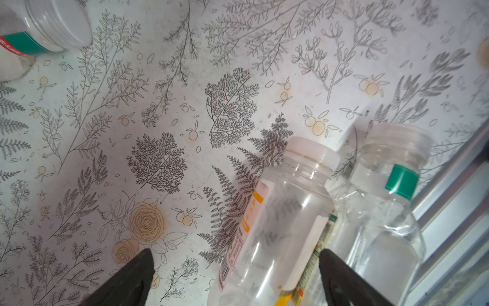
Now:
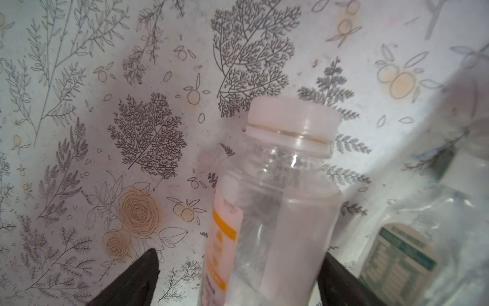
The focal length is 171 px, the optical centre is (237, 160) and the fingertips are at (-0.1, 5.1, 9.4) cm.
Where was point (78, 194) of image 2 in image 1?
[94, 212]
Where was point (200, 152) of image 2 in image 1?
[197, 173]
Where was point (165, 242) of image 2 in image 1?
[168, 245]
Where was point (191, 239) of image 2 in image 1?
[189, 240]
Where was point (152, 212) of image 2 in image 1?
[158, 221]
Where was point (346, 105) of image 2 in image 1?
[289, 139]
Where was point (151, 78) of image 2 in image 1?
[163, 123]
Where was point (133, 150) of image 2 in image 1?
[145, 173]
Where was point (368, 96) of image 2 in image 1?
[301, 134]
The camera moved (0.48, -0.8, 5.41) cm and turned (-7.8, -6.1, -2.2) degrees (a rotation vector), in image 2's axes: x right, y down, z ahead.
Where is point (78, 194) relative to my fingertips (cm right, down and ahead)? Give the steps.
Match in image 1: (94, 212)
Lens distortion: small
Corrected for the turn = (94, 212) rotated by (7.8, 6.1, 2.2) degrees = (125, 180)
Parallax in x = 125 − 78 = 47 px
Pixels from centre = 125 − 237 = -112 px
Depth = (focal length × move right − pixels from centre × move ahead) / parallax = (171 × 0.48 − (-112) × 5.41) / 47 = (82.08 − (-605.92)) / 47 = 688 / 47 = 14.6 cm
Right of the camera ≈ -13.6 cm
Down from the camera ≈ 2.7 cm
Offset = (right, down, depth) − fingertips = (-13.6, 2.7, 14.6) − (-0.1, 5.1, 9.4) = (-13.5, -2.4, 5.2) cm
Between the fingers? no
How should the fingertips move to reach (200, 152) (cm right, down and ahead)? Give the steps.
Match in image 1: (197, 173)
Lens distortion: small
Corrected for the turn = (197, 173) rotated by (7.8, 6.1, 2.2) degrees = (216, 148)
Parallax in x = 216 − 200 = 16 px
Pixels from centre = 216 − 237 = -21 px
Depth = (focal length × move right − pixels from centre × move ahead) / parallax = (171 × 0.48 − (-21) × 5.41) / 16 = (82.08 − (-113.61)) / 16 = 195.69 / 16 = 12.2 cm
Right of the camera = (x − centre x) × depth / focal length = (200 − 237) × 12.2 / 171 = -2.6 cm
Down from the camera = (y − centre y) × depth / focal length = (152 − 160) × 12.2 / 171 = -0.6 cm
Offset = (right, down, depth) − fingertips = (-2.6, -0.6, 12.2) − (-0.1, 5.1, 9.4) = (-2.5, -5.7, 2.8) cm
Between the fingers? no
